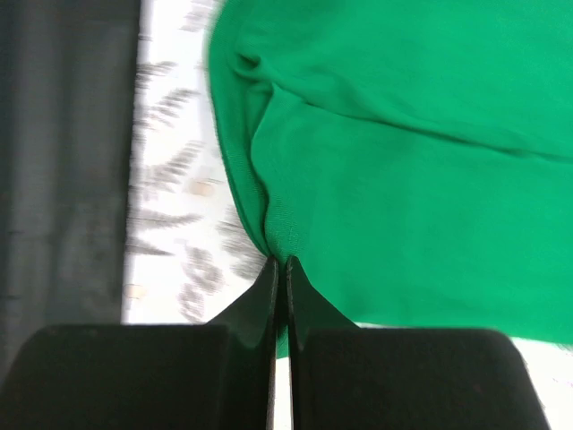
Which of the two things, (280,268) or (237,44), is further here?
(237,44)

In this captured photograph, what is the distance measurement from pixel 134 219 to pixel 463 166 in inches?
7.89

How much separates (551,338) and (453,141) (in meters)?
0.147

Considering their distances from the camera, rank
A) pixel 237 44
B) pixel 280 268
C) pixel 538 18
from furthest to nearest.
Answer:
1. pixel 538 18
2. pixel 237 44
3. pixel 280 268

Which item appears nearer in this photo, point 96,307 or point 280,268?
point 280,268

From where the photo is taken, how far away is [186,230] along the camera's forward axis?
208 millimetres

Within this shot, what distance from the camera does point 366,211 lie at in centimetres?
21.3

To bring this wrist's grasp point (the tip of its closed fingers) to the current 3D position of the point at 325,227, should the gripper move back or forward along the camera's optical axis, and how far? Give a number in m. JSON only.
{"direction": "forward", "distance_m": 0.062}

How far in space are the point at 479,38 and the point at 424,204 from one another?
0.105m

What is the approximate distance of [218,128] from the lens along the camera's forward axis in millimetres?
189

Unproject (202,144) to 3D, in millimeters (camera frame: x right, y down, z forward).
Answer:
(-49, -43, 205)

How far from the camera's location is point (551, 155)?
21.7cm

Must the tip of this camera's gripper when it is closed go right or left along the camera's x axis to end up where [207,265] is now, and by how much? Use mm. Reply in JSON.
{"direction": "left", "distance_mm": 46}

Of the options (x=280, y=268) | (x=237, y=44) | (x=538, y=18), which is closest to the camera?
(x=280, y=268)

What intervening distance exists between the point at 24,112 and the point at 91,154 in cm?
4.2

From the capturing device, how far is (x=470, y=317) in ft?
0.727

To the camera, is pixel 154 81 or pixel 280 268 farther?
pixel 154 81

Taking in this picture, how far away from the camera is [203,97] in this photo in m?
0.202

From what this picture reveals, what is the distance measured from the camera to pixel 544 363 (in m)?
0.237

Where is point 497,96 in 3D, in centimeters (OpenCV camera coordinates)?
(12.9, -7.5, 21.3)

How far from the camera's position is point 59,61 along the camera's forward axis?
19.4 cm

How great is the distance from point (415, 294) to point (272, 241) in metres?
0.100

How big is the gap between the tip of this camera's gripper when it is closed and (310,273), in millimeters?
65

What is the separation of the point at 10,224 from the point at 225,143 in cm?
13.3

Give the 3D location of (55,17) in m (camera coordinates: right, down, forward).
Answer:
(-0.127, -0.111, 0.192)

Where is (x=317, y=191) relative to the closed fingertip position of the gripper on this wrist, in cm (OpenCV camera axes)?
(1.9, -3.5, 5.8)

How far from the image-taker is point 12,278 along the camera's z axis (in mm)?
201
